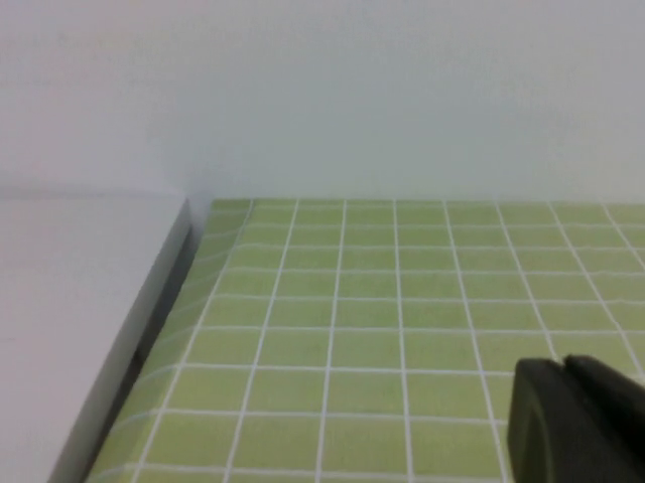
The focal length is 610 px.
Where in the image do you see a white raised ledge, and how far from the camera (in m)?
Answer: x=71, y=302, 0.484 metres
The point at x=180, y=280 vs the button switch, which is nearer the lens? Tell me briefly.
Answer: The camera can't see the button switch from here.
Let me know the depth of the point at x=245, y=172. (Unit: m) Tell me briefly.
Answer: The camera is 0.622 metres from the point at x=245, y=172.
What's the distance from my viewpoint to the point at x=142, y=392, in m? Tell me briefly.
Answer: About 0.394 metres.
